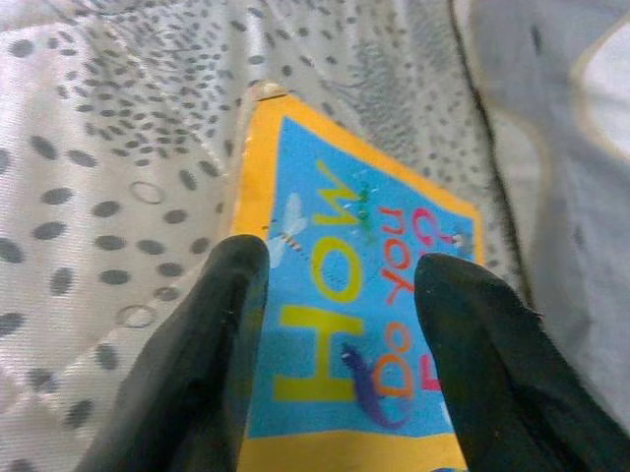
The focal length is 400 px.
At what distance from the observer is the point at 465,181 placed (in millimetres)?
311

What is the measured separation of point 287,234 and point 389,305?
0.065 metres

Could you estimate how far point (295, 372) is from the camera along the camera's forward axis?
0.504 ft

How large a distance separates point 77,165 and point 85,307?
4.8cm

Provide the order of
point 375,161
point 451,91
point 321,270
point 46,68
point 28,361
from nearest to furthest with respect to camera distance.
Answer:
1. point 28,361
2. point 46,68
3. point 321,270
4. point 375,161
5. point 451,91

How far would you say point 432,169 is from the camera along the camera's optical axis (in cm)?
28.2

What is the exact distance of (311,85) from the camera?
0.220 meters

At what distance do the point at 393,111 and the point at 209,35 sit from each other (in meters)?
0.132

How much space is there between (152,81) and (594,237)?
0.266 m

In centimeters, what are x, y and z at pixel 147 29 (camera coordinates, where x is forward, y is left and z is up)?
(16.6, 7.1, 8.6)

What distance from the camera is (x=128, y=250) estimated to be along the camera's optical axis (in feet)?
0.445

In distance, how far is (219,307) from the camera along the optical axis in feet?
0.227

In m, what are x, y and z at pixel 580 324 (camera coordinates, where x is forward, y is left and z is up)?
(0.252, -0.167, -0.056)

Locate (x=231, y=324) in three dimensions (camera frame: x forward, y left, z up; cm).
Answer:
(6.7, 1.4, -1.5)

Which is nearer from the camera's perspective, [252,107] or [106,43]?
[106,43]

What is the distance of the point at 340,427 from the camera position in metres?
0.159

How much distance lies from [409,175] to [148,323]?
17.5cm

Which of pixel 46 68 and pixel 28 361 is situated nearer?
pixel 28 361

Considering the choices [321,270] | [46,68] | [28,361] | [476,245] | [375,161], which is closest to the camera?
[28,361]

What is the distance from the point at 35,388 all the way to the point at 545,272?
296mm

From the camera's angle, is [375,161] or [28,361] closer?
[28,361]

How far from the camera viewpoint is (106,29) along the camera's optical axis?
155mm

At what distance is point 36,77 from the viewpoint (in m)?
0.135
